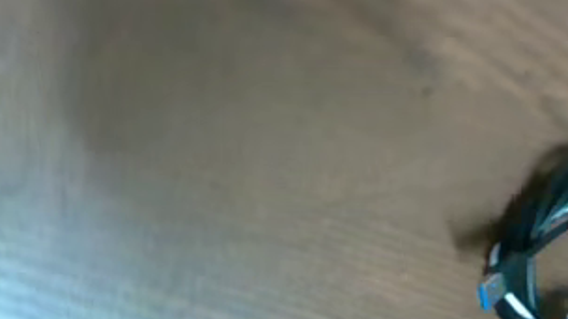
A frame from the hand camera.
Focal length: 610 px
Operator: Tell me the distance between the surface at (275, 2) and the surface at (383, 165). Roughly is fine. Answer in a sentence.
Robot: Taking depth into account, the surface at (275, 2) and the surface at (383, 165) are 9 centimetres apart.
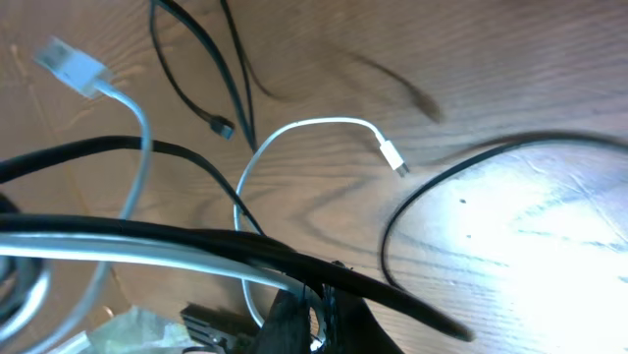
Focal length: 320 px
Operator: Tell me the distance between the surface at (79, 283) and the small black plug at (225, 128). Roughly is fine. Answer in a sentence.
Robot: Taking depth into account, the surface at (79, 283) and the small black plug at (225, 128) are 70 centimetres apart.
